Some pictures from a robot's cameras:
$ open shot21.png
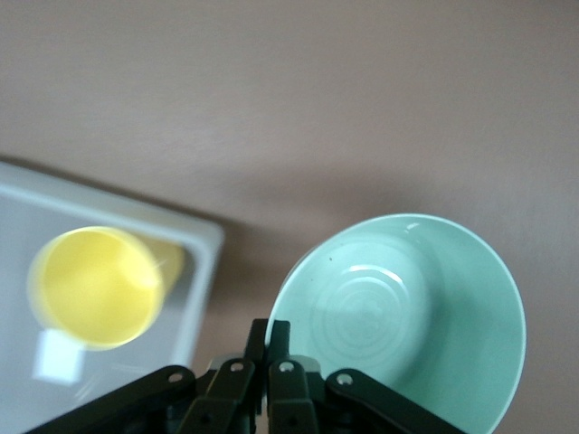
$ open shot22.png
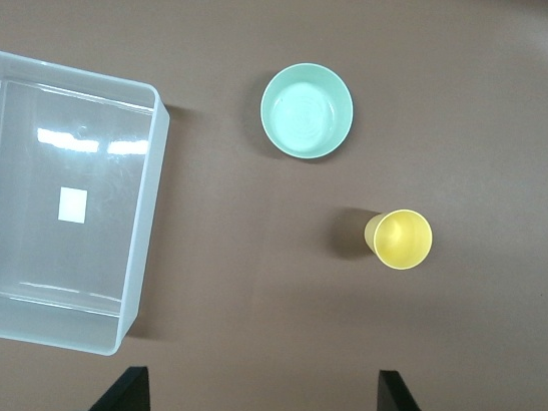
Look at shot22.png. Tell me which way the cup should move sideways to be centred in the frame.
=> Left.
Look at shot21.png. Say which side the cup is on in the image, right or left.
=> Left.
